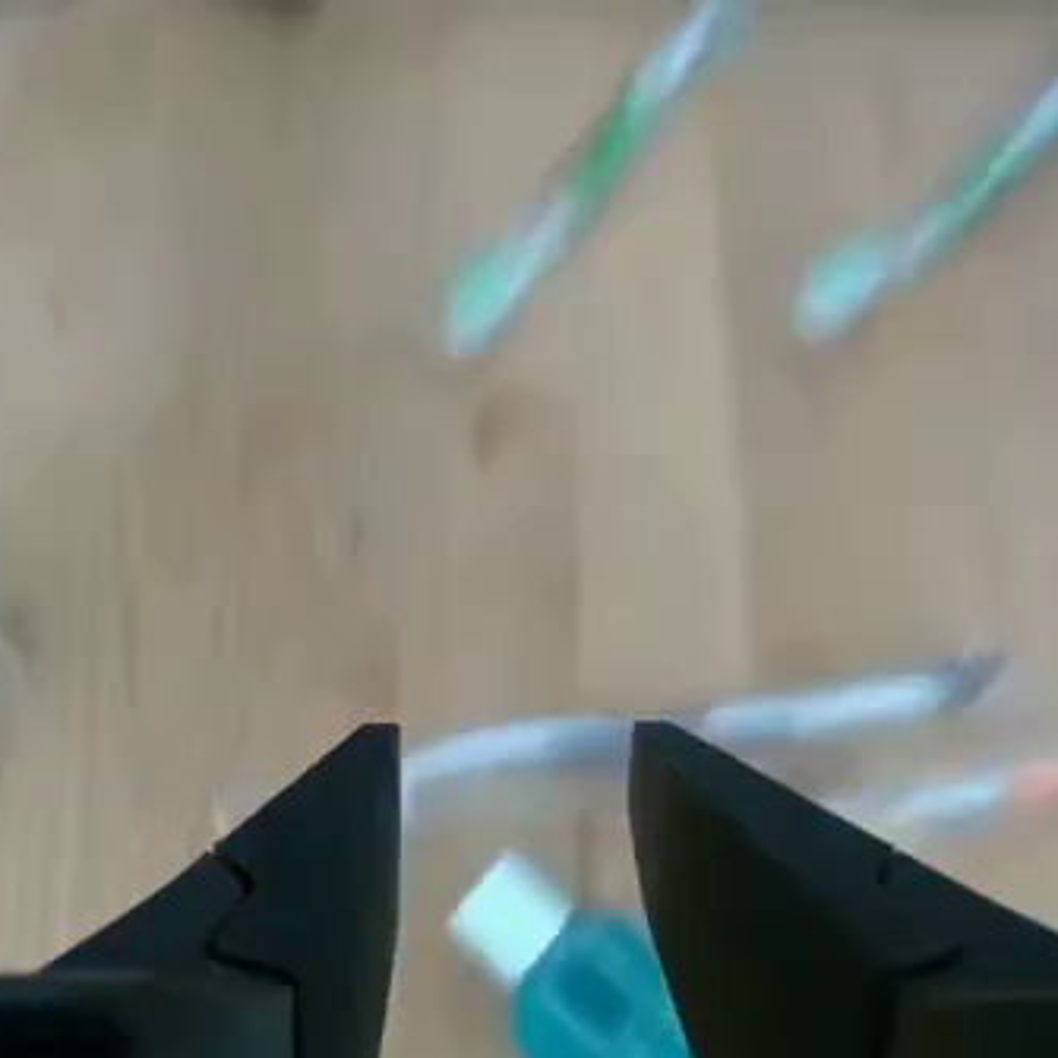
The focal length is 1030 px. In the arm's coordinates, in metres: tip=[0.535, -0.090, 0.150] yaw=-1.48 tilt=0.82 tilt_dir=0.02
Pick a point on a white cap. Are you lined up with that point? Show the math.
White cap: pixel (510, 917)
Where the gripper would land, going straight down: (412, 942)
Gap right in the image ≈ 0.019 m
Gap up in the image ≈ 0.003 m
Image right, in the arm's axes = (cos(yaw), sin(yaw)) = (cos(-1.48), sin(-1.48)) = (0.091, -0.996)
Image up, in the arm's axes = (-sin(yaw), cos(yaw)) = (0.996, 0.091)
Move = gap right × image right + gap up × image up = 0.019 × (0.091, -0.996) + 0.003 × (0.996, 0.091) = (0.005, -0.019) m
New position = tip + move = (0.535, -0.090) + (0.005, -0.019) = (0.540, -0.109) m
Length of the move = √(0.005² + (-0.019)²) = 0.01965 m
Lined up (within 0.02 m)? 0.01965 < 0.02, so yes
